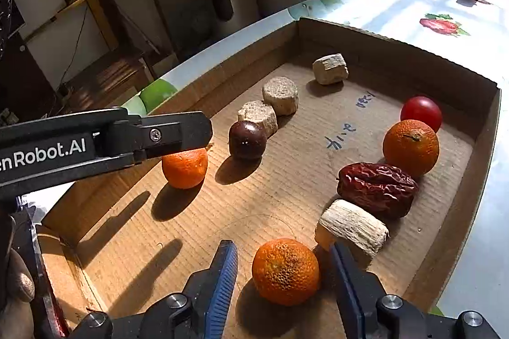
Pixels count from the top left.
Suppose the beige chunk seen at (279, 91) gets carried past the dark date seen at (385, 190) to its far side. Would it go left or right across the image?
right
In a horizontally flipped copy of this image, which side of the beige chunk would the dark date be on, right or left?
left
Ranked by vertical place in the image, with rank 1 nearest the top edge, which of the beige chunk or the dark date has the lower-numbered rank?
the beige chunk
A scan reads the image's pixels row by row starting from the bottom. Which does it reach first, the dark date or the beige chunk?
the dark date
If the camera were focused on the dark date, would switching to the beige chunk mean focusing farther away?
yes
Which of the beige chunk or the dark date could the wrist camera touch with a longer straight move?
the beige chunk
